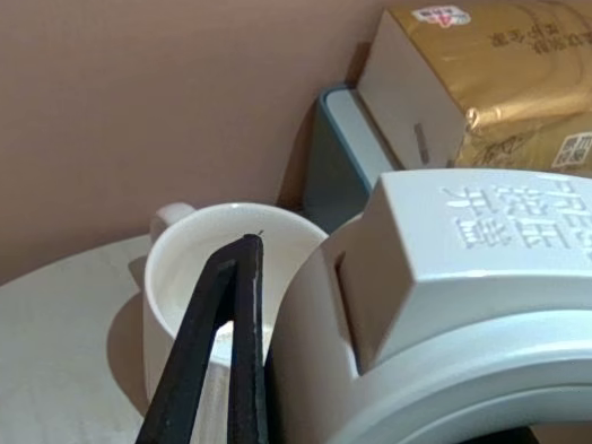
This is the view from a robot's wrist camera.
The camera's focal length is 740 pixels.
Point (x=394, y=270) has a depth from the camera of 93 millimeters.
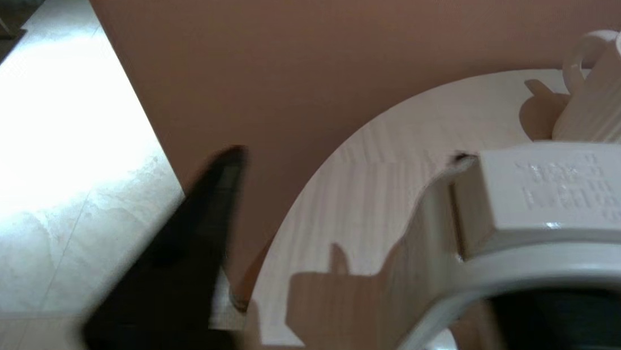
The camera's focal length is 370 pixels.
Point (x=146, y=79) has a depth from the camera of 444 millimeters.
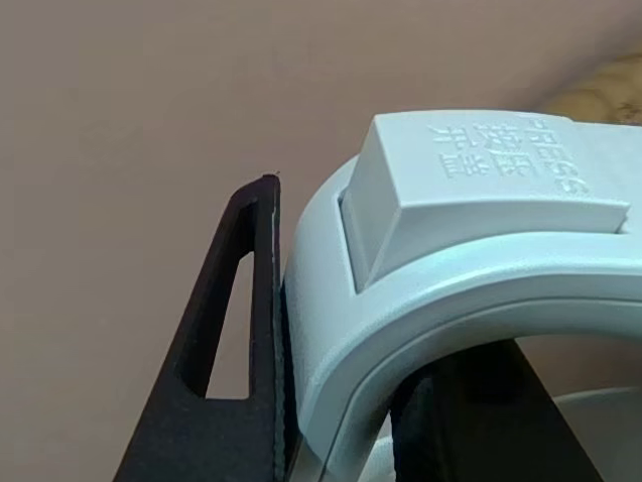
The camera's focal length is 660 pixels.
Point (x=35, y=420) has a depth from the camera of 364 millimeters.
